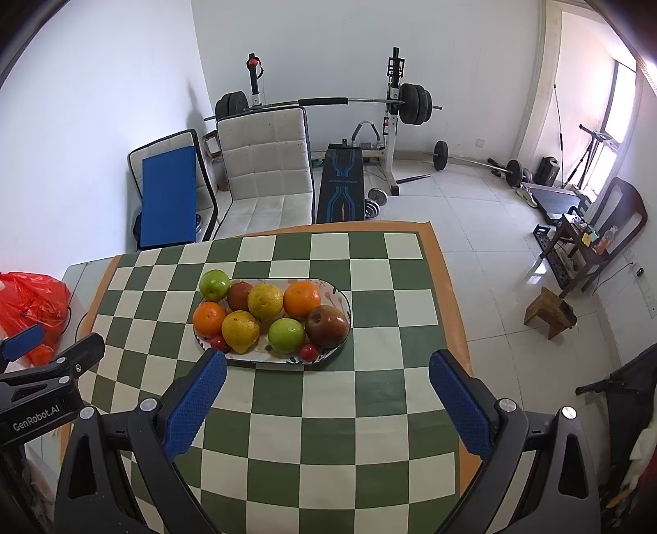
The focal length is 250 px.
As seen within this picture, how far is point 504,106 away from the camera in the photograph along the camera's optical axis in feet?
5.094

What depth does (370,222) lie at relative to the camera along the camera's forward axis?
1.886 feet

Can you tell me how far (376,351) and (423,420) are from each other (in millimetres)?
140

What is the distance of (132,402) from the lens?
0.338 metres

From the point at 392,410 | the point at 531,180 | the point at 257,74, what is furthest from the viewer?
the point at 531,180

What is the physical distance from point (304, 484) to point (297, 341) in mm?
223

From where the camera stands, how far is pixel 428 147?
2073mm

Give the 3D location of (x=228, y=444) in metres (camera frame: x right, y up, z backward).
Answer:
(-0.153, -0.259, -0.313)

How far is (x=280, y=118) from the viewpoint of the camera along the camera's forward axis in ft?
2.910

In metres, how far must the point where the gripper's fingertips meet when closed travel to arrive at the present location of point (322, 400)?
0.272

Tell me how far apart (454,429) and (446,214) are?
5.580 feet

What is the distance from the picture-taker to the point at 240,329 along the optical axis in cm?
36.3

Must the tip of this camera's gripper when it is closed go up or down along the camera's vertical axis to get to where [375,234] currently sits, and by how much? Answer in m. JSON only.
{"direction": "up", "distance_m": 0.135}

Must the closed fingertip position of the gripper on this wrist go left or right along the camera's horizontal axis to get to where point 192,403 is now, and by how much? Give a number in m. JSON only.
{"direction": "left", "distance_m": 0.052}

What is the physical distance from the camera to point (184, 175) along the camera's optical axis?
2.986 ft

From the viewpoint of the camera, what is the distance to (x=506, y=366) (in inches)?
39.98

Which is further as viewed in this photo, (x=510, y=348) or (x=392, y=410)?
(x=510, y=348)

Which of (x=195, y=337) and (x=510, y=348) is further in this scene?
(x=510, y=348)

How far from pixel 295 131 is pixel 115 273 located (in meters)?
0.860

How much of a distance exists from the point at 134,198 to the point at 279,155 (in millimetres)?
793

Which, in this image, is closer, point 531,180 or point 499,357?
point 499,357

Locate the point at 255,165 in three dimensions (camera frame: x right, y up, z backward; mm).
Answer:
(-323, 517, -1042)

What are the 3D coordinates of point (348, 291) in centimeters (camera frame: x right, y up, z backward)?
(4.1, -2.3, -47.0)

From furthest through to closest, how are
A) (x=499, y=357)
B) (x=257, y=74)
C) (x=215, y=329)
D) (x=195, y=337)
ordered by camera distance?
(x=257, y=74) > (x=499, y=357) > (x=195, y=337) > (x=215, y=329)

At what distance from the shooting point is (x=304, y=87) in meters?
1.607

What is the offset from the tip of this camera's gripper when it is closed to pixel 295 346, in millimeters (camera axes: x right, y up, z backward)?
(-47, -63, -234)

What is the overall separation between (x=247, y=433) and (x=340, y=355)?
0.650 ft
